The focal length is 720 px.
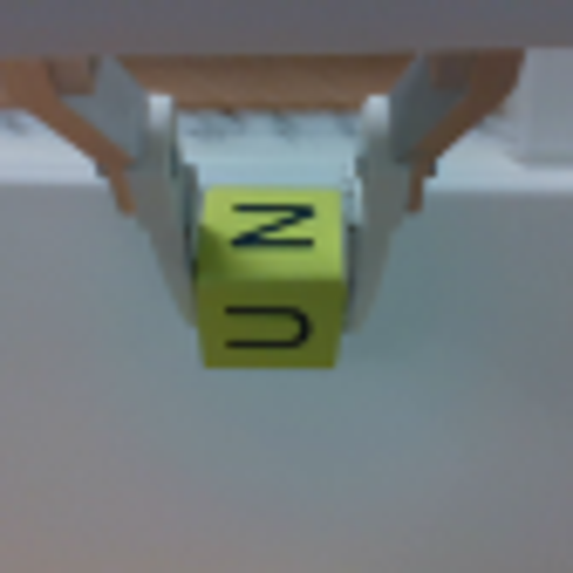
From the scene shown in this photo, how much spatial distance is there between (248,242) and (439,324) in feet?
0.381

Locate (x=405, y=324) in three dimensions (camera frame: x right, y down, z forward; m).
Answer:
(0.043, 0.014, 0.276)

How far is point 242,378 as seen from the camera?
0.968 feet

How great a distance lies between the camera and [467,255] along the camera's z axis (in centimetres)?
26.0

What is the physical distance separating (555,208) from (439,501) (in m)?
0.140

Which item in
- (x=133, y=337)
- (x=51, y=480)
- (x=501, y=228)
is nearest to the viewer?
(x=501, y=228)

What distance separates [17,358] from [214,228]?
156mm

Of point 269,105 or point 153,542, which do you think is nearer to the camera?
point 269,105

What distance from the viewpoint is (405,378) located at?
0.289m

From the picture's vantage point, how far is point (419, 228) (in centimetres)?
25.8

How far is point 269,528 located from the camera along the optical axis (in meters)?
0.334

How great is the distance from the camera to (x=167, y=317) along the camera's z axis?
285mm

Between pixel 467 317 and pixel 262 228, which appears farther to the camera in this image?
pixel 467 317

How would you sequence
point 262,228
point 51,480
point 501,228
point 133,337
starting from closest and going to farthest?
point 262,228 → point 501,228 → point 133,337 → point 51,480

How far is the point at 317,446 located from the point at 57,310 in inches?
4.79

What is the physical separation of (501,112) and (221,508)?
0.214 metres

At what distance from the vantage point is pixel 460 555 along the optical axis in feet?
1.083

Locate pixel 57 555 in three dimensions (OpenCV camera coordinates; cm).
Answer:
(-11.5, 13.1, 35.4)

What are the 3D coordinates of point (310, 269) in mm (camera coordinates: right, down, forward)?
(4, -4, 178)

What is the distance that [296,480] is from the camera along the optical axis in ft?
1.045

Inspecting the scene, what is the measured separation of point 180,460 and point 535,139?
198mm

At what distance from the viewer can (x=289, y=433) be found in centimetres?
30.6

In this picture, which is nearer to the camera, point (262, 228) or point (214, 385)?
point (262, 228)
